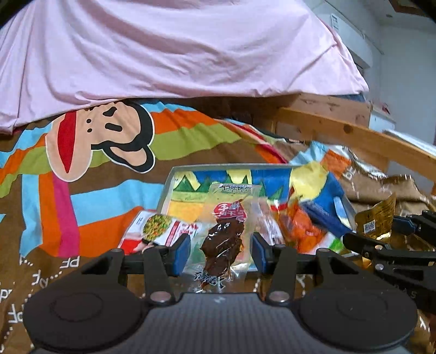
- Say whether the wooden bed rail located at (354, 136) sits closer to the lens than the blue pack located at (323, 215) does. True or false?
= false
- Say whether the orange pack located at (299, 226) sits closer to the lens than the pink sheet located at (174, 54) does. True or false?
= true
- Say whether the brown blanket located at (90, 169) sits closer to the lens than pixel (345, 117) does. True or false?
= true
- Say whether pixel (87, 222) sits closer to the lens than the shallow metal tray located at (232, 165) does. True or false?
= true
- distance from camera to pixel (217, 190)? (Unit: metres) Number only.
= 0.424
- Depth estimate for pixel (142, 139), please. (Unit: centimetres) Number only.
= 44.6
